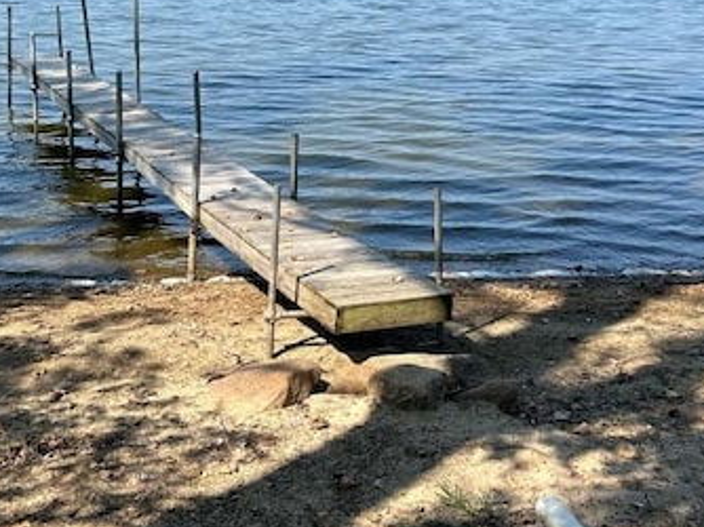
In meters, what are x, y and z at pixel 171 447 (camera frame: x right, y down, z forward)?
(-1.21, 1.23, 7.21)

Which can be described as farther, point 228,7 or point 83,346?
point 228,7

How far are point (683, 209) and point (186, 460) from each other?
11.6 m

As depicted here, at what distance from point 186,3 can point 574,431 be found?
1965 inches

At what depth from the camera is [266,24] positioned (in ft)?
145

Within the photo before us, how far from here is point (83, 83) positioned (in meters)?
21.4

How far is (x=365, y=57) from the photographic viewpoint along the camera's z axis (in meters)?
34.1

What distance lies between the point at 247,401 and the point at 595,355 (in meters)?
3.23

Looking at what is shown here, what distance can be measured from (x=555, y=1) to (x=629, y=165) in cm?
4956

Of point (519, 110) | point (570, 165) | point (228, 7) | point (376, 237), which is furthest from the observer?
point (228, 7)

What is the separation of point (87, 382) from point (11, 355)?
99 centimetres

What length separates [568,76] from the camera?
3130 cm

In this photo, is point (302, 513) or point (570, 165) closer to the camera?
point (302, 513)

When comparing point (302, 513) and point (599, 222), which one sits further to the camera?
point (599, 222)

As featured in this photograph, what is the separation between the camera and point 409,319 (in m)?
8.85

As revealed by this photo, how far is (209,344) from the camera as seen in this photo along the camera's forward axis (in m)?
9.47

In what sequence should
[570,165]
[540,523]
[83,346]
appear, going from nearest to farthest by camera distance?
[540,523] → [83,346] → [570,165]

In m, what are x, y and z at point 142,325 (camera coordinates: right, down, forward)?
(-1.95, 0.58, 9.92)

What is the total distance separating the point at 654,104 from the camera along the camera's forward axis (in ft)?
86.9

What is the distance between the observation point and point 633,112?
2510 cm

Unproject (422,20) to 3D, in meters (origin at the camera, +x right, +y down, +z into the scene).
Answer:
(3.24, -11.14, 48.72)

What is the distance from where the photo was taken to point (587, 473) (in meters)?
6.96

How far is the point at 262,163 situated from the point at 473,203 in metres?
4.12
